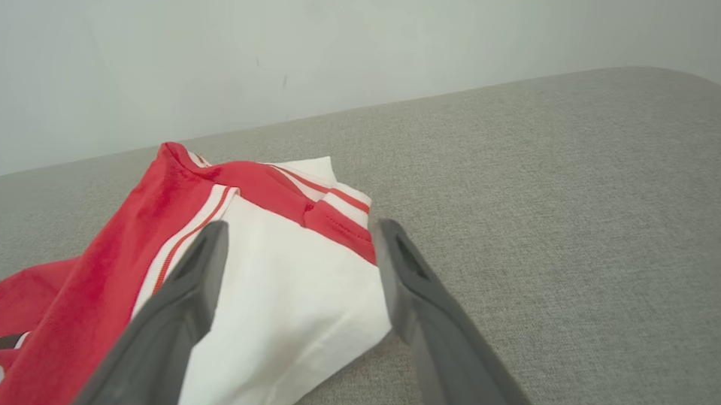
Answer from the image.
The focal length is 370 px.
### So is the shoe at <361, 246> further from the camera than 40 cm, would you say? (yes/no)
Shoe not found.

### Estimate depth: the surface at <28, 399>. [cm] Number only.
13.2

